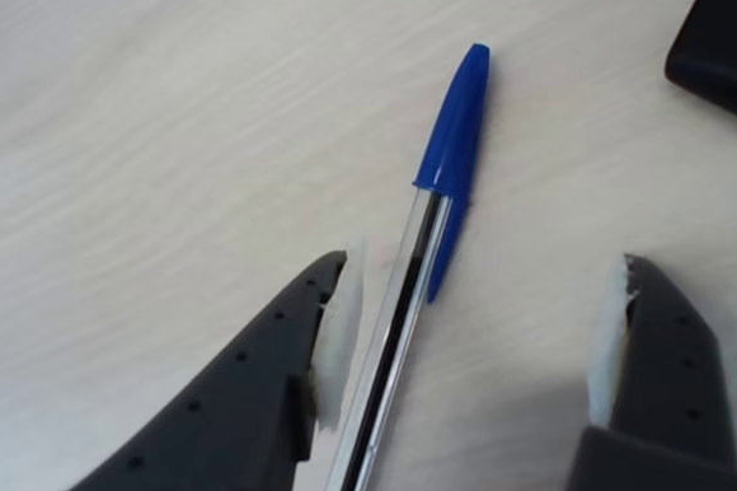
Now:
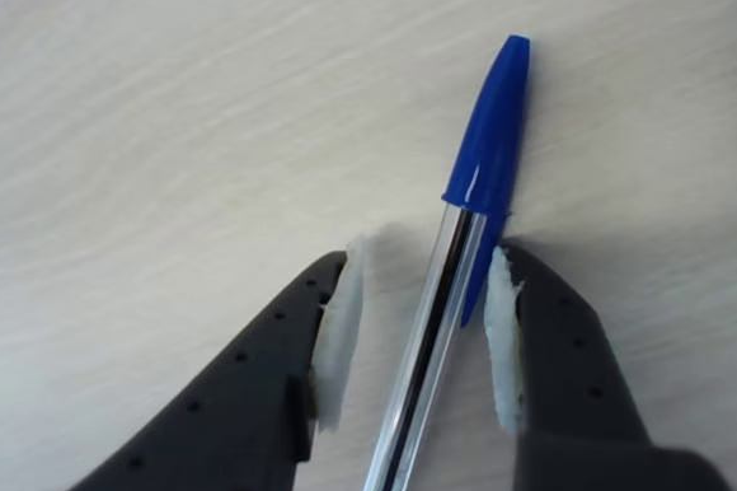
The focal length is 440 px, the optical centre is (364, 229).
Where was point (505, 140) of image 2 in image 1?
moved
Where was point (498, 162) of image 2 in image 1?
moved
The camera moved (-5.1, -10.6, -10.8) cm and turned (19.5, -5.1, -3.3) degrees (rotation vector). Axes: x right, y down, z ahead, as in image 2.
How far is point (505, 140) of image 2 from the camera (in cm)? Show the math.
Same point in image 1: it moved, so can't triangulate
Depth ≈ 10.6 cm
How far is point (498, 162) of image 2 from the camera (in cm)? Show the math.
Same point in image 1: it moved, so can't triangulate
Depth ≈ 10.7 cm
